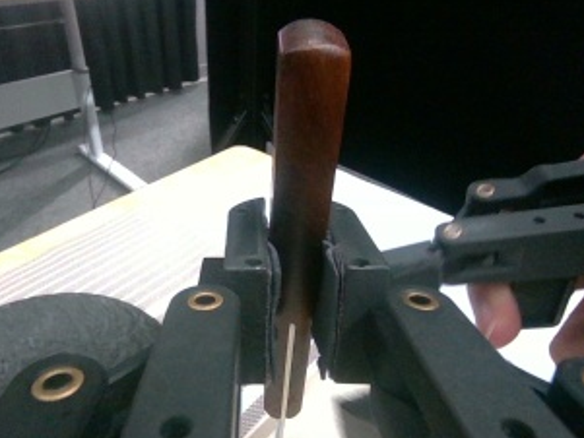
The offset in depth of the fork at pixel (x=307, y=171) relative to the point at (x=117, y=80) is -6.9ft.
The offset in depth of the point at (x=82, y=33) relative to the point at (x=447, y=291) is 5.0ft.
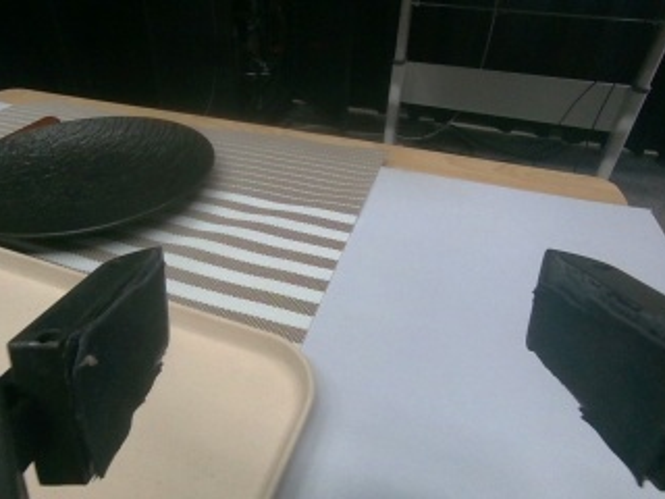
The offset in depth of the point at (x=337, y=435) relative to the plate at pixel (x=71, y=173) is -0.5ft.
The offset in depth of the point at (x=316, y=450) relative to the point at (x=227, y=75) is -4.4ft.
